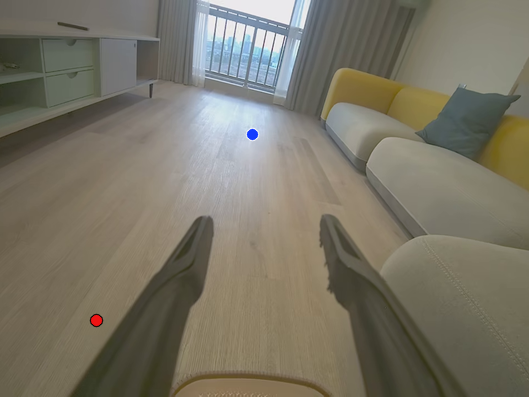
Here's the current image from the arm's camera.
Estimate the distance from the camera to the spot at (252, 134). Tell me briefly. Roughly 2.18 m.
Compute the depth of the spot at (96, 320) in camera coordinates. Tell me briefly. Maybe 0.65 m.
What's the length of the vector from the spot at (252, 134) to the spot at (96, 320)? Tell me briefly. Looks like 1.75 m.
